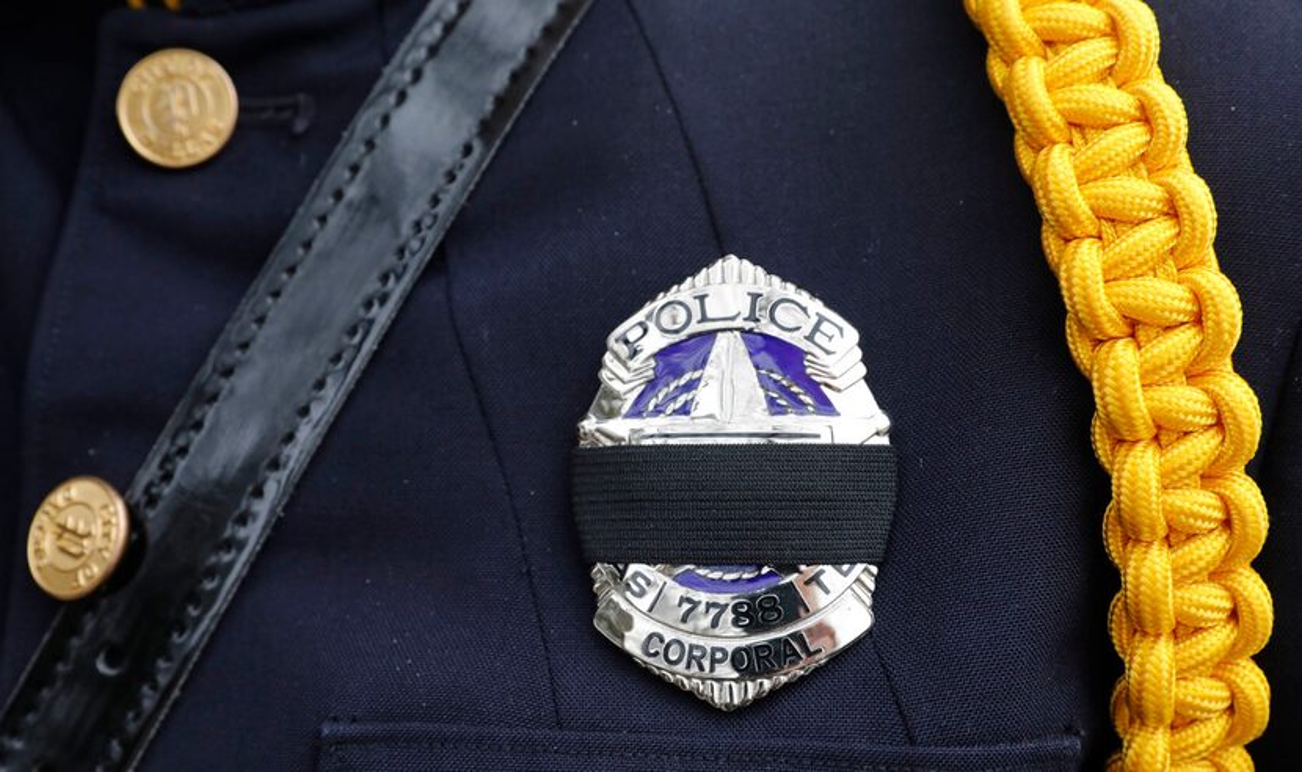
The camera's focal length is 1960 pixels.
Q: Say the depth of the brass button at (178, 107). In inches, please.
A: The depth is 14.3 inches.
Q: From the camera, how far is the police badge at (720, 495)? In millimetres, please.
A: Close to 319 millimetres.
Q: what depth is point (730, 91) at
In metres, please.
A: Close to 0.355 metres.
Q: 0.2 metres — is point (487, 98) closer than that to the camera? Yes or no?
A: No.
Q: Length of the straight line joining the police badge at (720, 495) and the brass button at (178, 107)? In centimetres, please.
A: I get 12.8 centimetres.
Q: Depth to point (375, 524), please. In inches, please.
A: It's about 13.6 inches away.
